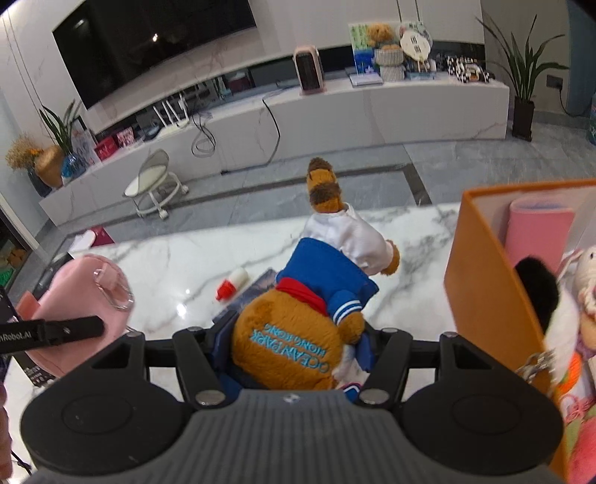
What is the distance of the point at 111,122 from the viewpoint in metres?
1.476

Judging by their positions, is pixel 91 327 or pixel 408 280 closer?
pixel 91 327

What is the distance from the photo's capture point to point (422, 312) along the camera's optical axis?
0.250 metres

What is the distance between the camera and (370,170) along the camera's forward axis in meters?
1.140

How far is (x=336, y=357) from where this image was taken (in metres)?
0.102

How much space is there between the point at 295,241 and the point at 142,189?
1.150 meters

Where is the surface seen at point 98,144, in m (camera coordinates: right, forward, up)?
(-1.375, 1.519, 0.753)

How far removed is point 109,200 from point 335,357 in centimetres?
207.5

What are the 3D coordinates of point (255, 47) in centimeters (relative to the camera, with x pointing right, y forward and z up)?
(-19.5, 115.8, 105.2)

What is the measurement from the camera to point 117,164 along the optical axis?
56.42 inches

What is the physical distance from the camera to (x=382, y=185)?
3.432 feet

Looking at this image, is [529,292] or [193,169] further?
[193,169]

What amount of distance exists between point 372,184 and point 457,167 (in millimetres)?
406

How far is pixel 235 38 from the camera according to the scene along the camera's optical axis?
3.671 ft

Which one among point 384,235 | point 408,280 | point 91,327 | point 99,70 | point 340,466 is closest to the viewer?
point 340,466

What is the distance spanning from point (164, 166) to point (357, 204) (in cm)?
99.6

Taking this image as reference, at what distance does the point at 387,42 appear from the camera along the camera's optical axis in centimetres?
99.4

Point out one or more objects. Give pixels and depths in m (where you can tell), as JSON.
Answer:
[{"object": "orange box", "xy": [484, 298], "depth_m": 0.164}, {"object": "plush toy", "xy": [298, 328], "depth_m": 0.103}, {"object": "shiny metal ring", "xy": [114, 289]}]
